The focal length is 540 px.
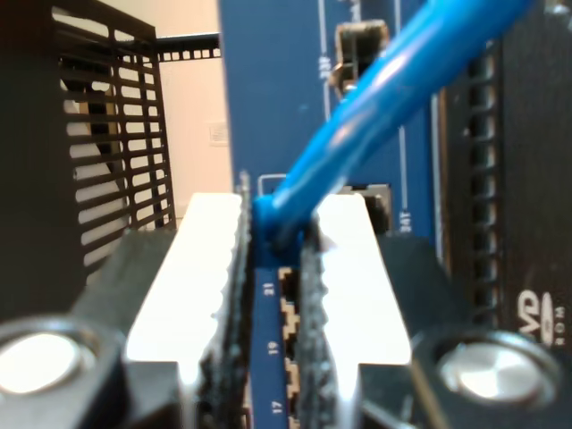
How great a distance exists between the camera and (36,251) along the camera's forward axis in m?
0.308

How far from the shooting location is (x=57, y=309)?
1.064ft

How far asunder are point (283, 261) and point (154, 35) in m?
0.476

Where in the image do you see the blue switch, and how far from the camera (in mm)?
(269, 80), 116 mm

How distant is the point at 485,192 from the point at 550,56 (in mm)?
27

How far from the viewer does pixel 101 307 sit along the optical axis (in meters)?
0.073

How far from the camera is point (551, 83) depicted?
102mm

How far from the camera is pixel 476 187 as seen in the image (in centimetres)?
10.6

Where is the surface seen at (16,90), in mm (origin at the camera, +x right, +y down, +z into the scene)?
(-151, -67, 300)

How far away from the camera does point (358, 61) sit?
0.114 m

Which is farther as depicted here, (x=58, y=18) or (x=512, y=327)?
(x=58, y=18)

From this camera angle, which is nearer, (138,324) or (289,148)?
(138,324)

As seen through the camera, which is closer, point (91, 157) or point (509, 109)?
point (509, 109)

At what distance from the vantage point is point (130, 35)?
0.468m

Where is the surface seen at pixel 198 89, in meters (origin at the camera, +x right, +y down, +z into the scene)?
(-0.440, -0.577, 2.565)

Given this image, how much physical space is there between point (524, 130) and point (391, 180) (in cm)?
2.8

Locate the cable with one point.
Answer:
(393, 85)

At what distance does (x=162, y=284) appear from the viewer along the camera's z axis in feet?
0.256

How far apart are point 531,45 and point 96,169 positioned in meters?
0.334
